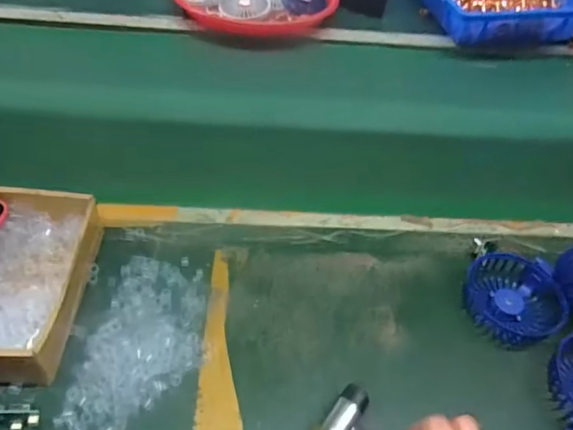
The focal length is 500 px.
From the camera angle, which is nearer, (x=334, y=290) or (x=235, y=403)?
(x=235, y=403)

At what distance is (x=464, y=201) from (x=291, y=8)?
0.436 meters

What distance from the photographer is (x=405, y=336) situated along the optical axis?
0.466 m

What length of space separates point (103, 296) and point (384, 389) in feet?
0.869

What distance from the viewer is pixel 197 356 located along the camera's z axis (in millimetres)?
433

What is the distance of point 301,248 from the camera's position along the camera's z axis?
0.517 metres

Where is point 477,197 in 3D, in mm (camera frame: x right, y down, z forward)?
(258, -23, 683)

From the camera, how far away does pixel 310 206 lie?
2.279 ft

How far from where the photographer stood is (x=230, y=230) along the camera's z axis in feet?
1.732

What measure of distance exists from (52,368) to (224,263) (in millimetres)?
176

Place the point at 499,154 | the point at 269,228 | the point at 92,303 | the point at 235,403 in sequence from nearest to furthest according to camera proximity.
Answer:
the point at 235,403 < the point at 92,303 < the point at 269,228 < the point at 499,154

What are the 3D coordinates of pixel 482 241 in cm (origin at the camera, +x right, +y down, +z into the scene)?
(20.1, 2.7, 52.0)

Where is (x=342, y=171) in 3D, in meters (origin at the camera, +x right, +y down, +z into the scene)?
(0.076, -0.059, 0.682)

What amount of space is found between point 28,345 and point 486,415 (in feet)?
1.220

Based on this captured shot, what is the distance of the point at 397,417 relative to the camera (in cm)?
41.9

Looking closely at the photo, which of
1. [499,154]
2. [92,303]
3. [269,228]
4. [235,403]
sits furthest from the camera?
[499,154]

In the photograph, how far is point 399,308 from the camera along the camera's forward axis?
485mm

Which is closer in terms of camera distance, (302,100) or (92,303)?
(92,303)

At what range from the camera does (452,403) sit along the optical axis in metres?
0.427

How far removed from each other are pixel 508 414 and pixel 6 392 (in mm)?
411

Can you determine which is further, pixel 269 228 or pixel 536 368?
pixel 269 228

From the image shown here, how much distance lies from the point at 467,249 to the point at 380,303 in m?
0.120

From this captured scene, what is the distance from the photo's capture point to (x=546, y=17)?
83.5 cm
